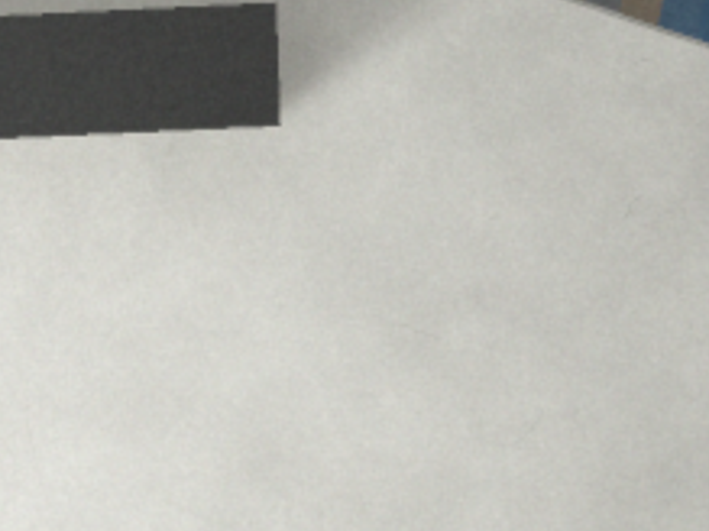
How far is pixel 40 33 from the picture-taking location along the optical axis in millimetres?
386

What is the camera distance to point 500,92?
1.454ft

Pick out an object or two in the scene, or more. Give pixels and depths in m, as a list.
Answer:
- block [98, 72]: 0.390 m

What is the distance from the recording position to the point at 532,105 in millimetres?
445

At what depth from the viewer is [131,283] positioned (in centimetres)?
44.3

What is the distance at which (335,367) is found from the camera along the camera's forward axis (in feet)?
1.501

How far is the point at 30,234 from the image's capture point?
0.436m
